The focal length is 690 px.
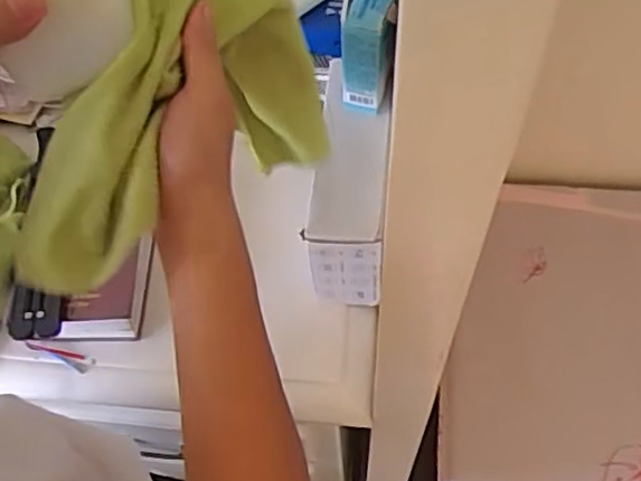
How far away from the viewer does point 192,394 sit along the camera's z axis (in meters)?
0.374

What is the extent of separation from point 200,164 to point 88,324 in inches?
14.44

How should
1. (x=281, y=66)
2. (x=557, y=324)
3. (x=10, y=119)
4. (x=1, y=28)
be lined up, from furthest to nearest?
1. (x=557, y=324)
2. (x=10, y=119)
3. (x=281, y=66)
4. (x=1, y=28)

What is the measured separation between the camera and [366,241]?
1.858 feet

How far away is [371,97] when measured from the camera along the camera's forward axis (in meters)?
0.607

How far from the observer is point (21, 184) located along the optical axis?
2.254ft

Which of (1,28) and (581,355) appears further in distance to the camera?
(581,355)

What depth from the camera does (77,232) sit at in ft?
1.187

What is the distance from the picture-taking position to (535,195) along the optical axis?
1.050 metres

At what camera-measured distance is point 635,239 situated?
3.280 ft

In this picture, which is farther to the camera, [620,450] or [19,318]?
[620,450]

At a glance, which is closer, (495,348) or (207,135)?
(207,135)

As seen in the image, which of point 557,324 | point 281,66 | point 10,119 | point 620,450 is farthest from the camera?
point 557,324

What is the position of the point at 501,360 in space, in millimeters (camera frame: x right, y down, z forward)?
(252, 167, 968)

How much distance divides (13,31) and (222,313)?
17.1cm

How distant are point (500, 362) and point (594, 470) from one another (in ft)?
0.578

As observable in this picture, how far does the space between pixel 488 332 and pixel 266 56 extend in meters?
0.653

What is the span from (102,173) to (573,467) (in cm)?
75.2

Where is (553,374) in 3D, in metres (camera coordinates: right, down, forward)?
(0.315, 0.181, 0.946)

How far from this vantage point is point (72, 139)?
1.167 ft

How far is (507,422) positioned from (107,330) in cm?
55.1

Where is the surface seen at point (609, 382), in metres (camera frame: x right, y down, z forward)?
(0.381, 0.187, 0.925)

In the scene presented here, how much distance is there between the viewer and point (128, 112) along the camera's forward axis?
1.145ft
